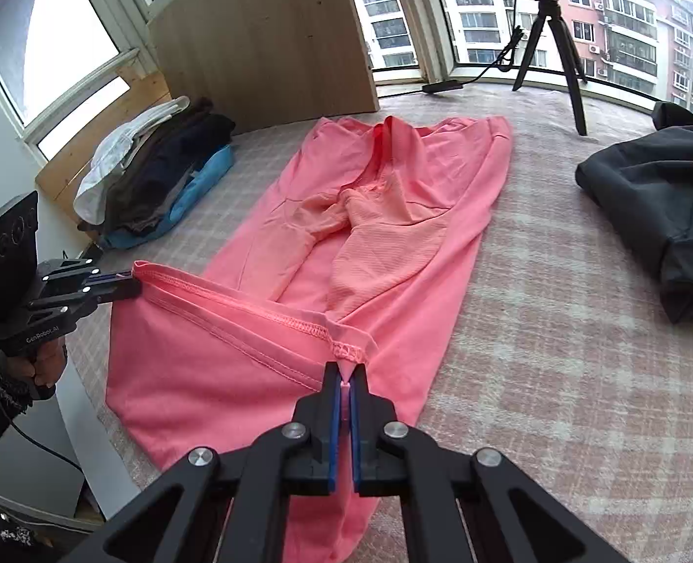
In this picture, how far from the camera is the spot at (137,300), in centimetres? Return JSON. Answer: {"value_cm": 19.6}
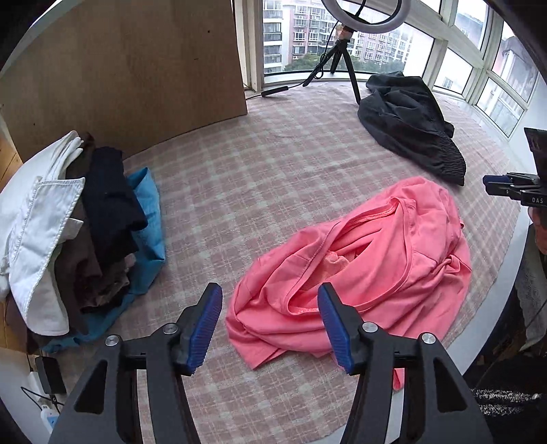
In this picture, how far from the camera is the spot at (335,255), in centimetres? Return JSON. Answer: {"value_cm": 21.8}
